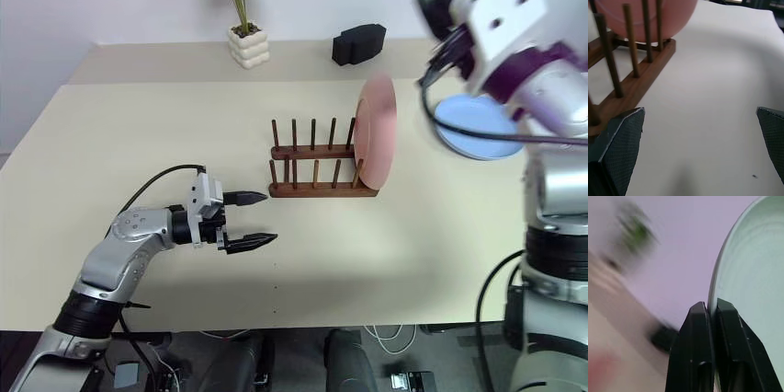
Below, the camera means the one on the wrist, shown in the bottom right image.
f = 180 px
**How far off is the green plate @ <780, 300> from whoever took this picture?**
13.6 cm

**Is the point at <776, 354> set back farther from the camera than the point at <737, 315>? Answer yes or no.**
Yes

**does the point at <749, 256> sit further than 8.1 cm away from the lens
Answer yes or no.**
Yes

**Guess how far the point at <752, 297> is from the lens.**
12.7 cm

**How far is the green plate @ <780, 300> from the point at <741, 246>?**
5.3 cm

